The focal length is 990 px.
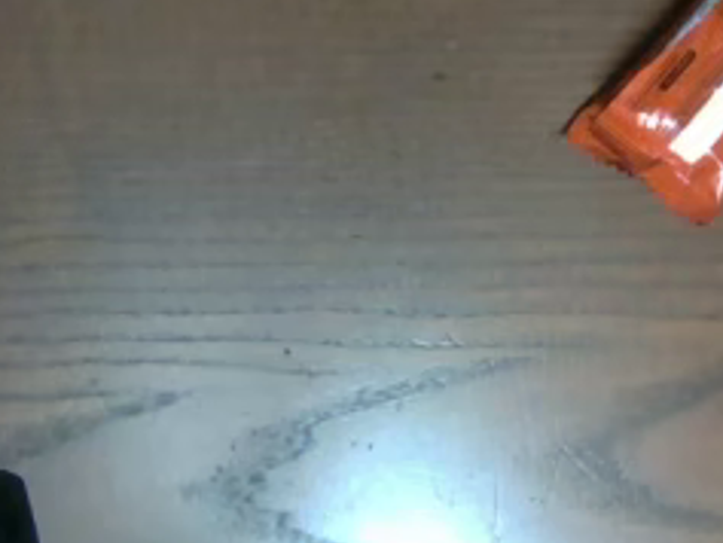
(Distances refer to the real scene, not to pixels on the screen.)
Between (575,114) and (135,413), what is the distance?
0.158 m

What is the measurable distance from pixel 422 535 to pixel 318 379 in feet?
0.201

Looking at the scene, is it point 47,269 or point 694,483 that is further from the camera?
point 694,483

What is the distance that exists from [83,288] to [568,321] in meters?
0.145

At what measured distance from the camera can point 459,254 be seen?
304 mm

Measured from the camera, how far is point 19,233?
0.295 meters

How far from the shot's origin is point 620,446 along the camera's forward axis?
0.320m

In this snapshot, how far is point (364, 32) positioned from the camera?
0.288 meters

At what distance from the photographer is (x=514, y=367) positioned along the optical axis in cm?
31.3

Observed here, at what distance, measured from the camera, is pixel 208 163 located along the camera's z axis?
0.294m

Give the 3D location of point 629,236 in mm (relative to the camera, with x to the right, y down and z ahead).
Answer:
(85, -11, 306)

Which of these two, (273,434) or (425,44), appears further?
(273,434)

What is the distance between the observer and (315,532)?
1.050 feet

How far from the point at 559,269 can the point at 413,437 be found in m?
0.069

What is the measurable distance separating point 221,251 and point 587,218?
0.111 m

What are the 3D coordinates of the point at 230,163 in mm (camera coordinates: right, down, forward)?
(-37, -32, 294)

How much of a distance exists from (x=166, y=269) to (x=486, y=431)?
11.0cm

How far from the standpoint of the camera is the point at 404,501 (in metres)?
0.320

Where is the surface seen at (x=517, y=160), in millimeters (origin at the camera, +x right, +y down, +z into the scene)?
(48, -34, 298)

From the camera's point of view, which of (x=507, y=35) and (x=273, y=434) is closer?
(x=507, y=35)

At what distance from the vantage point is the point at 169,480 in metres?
0.313
